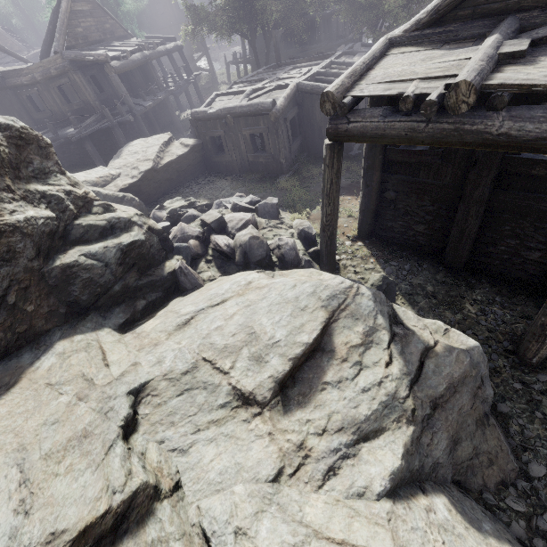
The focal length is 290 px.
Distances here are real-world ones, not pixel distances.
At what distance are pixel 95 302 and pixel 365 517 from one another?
19.7ft

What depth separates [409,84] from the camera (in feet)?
15.8

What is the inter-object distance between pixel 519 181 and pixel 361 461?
6.23 m

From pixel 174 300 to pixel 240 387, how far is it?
3.59 m

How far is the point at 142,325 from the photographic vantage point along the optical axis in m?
5.96

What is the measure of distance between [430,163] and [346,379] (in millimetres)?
5515

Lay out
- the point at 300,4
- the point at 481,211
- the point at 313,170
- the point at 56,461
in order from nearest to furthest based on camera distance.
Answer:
the point at 56,461
the point at 481,211
the point at 313,170
the point at 300,4

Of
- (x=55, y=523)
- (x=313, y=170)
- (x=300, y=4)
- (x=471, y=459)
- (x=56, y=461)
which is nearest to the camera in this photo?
(x=55, y=523)

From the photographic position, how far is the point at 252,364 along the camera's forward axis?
179 inches

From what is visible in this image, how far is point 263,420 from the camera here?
409 centimetres

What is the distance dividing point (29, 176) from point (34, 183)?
0.61ft

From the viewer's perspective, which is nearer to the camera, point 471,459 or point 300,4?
point 471,459

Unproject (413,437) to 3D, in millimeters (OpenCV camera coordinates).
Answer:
(2045, 2402, 4172)

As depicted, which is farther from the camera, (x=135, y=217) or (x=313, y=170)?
(x=313, y=170)

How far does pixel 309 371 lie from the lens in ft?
15.1

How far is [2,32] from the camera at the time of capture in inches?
1293

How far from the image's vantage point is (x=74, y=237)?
603cm

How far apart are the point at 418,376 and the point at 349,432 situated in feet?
4.82

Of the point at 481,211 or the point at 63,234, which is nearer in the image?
the point at 63,234

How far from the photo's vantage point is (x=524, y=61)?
4.17 m

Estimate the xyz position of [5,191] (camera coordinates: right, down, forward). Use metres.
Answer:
(-4.67, -1.42, 4.95)

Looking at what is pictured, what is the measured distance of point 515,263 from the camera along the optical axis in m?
6.77

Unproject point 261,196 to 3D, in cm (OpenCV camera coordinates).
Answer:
(-53, -332, 1230)
